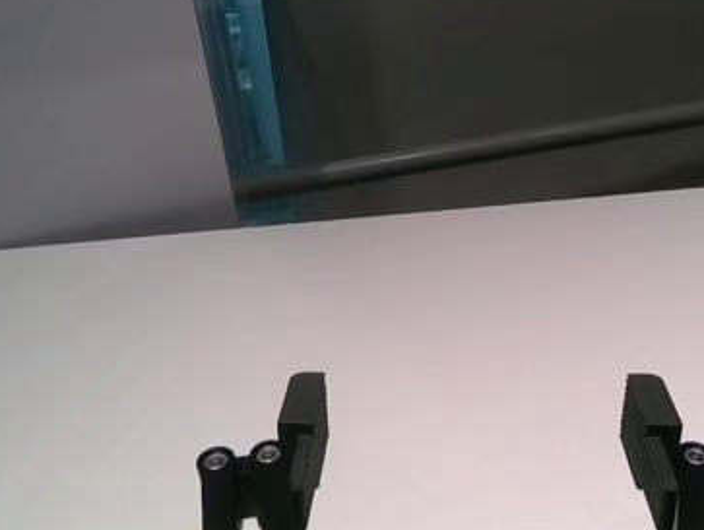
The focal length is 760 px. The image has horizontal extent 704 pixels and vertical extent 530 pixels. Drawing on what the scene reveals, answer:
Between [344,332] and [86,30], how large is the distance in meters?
0.275

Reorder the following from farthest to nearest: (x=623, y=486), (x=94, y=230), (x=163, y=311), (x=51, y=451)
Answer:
(x=94, y=230), (x=163, y=311), (x=51, y=451), (x=623, y=486)

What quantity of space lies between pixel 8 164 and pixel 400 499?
38.9 cm

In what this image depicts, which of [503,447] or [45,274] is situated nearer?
[503,447]

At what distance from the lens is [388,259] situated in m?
0.460

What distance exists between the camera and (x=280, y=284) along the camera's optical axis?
0.449 metres

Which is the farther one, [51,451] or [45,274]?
[45,274]

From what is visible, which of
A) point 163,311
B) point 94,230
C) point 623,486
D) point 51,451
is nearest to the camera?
point 623,486

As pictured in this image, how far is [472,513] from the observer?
10.71 inches

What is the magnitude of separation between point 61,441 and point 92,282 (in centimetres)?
15.7

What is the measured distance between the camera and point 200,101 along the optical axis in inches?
21.13

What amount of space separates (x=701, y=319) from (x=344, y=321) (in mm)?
178

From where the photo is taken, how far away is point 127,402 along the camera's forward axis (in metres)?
0.367

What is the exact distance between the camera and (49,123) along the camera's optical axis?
0.529m

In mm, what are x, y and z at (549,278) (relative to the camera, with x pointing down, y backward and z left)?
(7, -410, -108)

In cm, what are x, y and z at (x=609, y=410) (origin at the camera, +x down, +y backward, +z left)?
(5.9, -30.7, -10.5)

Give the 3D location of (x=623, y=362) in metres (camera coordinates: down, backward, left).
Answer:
(0.043, -0.334, -0.121)

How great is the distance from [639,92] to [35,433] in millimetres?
609

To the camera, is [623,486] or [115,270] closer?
[623,486]

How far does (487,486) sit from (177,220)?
0.362 m

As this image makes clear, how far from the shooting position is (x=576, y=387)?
1.065 feet

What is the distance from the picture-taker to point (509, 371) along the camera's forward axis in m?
0.342

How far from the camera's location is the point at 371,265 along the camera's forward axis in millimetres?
455
